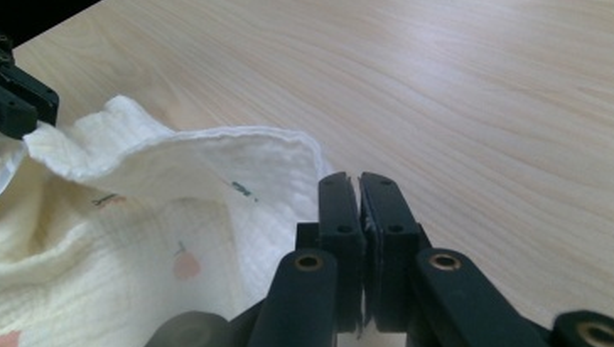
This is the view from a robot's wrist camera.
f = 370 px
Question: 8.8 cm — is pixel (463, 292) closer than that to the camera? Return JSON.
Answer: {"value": true}

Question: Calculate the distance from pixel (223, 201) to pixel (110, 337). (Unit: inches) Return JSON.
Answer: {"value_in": 3.5}

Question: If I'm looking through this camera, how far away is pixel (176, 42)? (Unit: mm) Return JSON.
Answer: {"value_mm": 364}

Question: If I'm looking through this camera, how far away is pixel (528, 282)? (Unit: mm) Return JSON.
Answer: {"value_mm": 156}

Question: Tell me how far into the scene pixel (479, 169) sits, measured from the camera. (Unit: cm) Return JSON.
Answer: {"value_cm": 19.7}

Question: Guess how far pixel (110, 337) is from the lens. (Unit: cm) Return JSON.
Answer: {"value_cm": 18.7}

